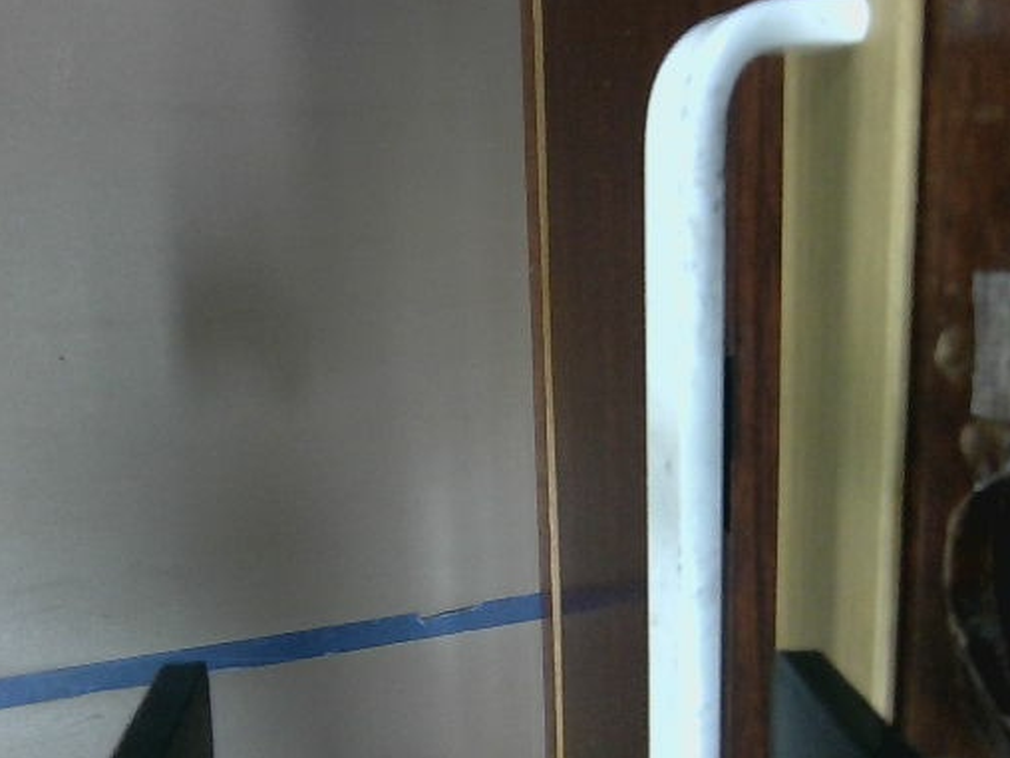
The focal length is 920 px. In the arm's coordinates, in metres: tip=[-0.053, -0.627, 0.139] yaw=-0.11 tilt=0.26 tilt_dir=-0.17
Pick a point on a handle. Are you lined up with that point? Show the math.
Handle: at (696, 76)
Going straight down, the gripper lands at: (339, 472)
Gap right in the picture ≈ 0.029 m
Gap up in the picture ≈ 0.099 m
Picture right, in the arm's axes = (cos(yaw), sin(yaw)) = (cos(-0.11), sin(-0.11)) = (0.994, -0.110)
Picture up, in the arm's axes = (-sin(yaw), cos(yaw)) = (0.110, 0.994)
Move = gap right × picture right + gap up × picture up = 0.029 × (0.994, -0.110) + 0.099 × (0.110, 0.994) = (0.040, 0.095) m
New position = tip + move = (-0.053, -0.627) + (0.040, 0.095) = (-0.013, -0.532) m
Length of the move = √(0.040² + 0.095²) = 0.103 m
Lined up (within 0.02 m)? 0.103 ≥ 0.02, so no
